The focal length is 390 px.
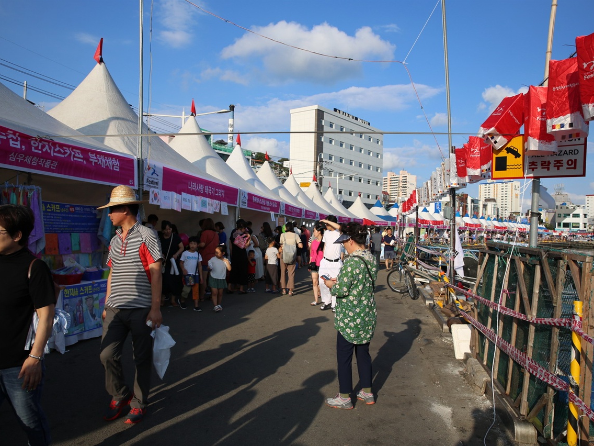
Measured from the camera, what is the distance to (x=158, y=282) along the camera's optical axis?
3361 millimetres

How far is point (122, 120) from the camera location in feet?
26.1

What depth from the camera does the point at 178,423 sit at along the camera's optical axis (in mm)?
3422

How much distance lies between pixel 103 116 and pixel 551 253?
794 centimetres

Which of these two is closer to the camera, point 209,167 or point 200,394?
point 200,394

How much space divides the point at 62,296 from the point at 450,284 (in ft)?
22.0

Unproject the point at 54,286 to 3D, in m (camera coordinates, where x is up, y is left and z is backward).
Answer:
(-0.39, 1.49, -2.36)

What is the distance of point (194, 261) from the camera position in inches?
310

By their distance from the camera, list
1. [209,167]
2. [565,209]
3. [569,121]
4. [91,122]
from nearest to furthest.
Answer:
1. [569,121]
2. [91,122]
3. [209,167]
4. [565,209]

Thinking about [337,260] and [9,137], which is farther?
[337,260]

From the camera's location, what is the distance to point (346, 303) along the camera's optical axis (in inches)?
154

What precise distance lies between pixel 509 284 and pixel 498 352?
30.9 inches

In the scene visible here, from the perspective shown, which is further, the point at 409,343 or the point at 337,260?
the point at 337,260

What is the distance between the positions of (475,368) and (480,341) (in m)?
0.60

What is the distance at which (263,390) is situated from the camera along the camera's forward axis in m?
4.19

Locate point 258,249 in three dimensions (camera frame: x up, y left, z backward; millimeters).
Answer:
(-739, 1061, -10696)

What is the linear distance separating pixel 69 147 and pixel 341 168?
6485cm

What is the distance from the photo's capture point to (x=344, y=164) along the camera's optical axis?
69.8 m

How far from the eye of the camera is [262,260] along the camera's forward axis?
1174 centimetres

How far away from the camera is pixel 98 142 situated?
680 cm

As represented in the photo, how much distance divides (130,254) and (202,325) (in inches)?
141

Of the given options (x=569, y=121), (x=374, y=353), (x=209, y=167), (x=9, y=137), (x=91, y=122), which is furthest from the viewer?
(x=209, y=167)

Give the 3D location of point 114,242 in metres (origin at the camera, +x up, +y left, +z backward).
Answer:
(-0.17, 1.65, -3.50)
